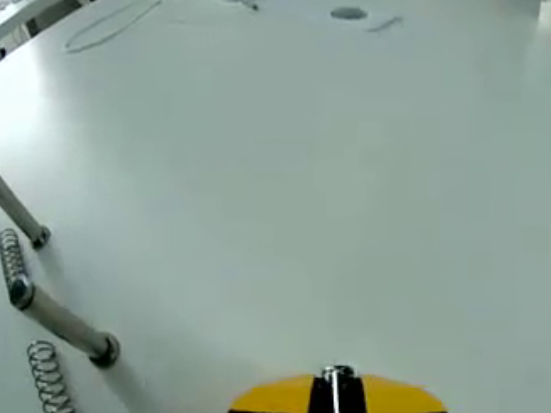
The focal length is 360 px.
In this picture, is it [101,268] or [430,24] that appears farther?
[430,24]

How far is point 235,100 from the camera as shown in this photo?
0.25m

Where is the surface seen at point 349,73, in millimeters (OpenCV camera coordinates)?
(54, -102, 253)

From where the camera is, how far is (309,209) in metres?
0.17

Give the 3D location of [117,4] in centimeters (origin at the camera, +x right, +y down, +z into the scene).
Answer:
(-32.8, -38.7, 56.8)

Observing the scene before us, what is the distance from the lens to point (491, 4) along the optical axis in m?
0.36

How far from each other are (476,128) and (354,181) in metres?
0.09

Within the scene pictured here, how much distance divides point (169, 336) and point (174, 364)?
0.044 feet

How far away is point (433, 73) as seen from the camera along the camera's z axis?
243 millimetres

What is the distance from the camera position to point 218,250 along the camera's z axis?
16.7 centimetres

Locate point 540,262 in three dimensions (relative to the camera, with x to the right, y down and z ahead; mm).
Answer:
(123, 27, 132)

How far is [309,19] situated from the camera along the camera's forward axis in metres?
0.34

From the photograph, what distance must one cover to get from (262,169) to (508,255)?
0.14 meters

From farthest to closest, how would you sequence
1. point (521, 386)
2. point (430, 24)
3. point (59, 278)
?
point (430, 24) > point (59, 278) > point (521, 386)

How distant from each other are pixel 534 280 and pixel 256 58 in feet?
0.87

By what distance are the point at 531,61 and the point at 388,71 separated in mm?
156

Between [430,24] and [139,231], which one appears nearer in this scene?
[139,231]

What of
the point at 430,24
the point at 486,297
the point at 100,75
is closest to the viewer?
the point at 486,297

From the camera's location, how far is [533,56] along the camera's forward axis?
0.846 feet

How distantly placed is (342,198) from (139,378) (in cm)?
12.9

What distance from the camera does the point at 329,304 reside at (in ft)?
0.46

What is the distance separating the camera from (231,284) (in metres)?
0.15

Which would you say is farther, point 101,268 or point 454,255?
point 101,268
